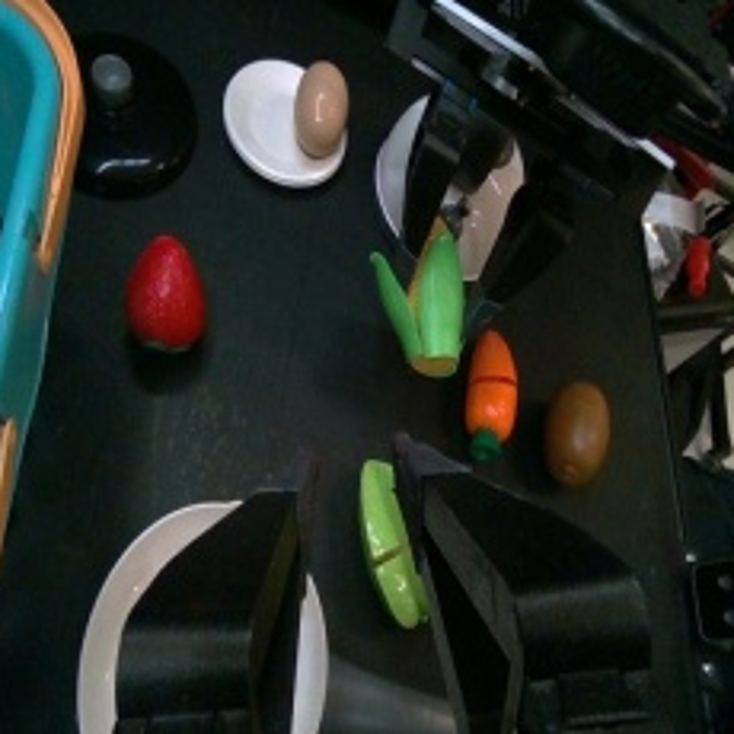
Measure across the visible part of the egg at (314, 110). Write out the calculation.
True size ≈ 4.2 cm
Opposite edges: (295, 110), (346, 110)
Size in pixels = 346 - 295 = 51 px
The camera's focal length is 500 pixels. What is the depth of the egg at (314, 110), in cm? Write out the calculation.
Distance from the camera = focal length · true size / size in pixels = 500 · 4.2 / 51 = 41.2 cm
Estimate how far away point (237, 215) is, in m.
0.39
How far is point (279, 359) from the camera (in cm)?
35.8
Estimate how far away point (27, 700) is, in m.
0.25
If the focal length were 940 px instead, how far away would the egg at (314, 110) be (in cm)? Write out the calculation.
Distance from the camera = focal length · true size / size in pixels = 940 · 4.2 / 51 = 77.4 cm
